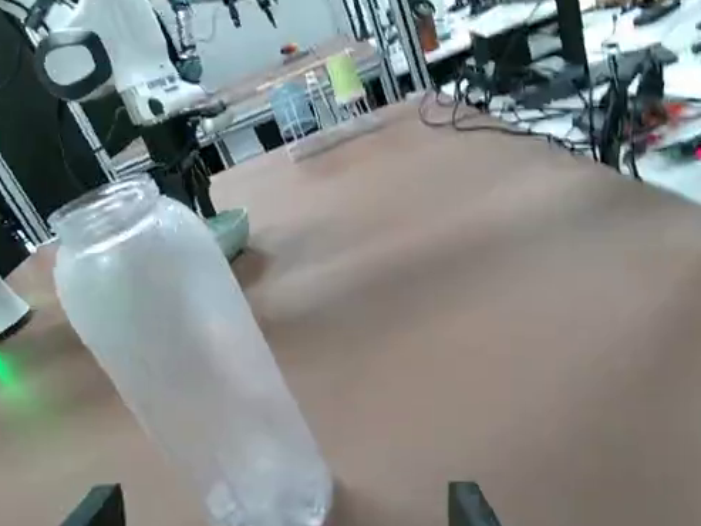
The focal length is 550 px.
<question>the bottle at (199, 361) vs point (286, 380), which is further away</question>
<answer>point (286, 380)</answer>
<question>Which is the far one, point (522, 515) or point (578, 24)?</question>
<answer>point (578, 24)</answer>
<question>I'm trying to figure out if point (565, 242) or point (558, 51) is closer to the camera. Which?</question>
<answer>point (565, 242)</answer>
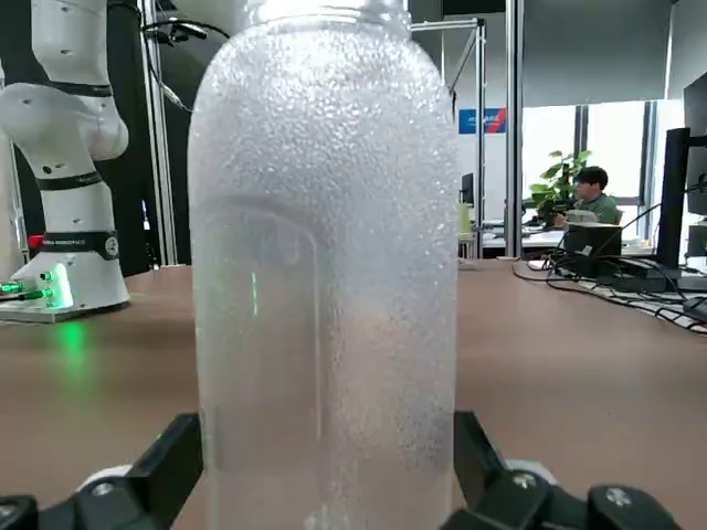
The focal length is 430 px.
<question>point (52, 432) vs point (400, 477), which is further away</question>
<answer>point (52, 432)</answer>
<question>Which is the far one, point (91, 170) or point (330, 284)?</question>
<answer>point (91, 170)</answer>
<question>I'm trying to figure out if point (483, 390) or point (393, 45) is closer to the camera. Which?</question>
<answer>point (393, 45)</answer>
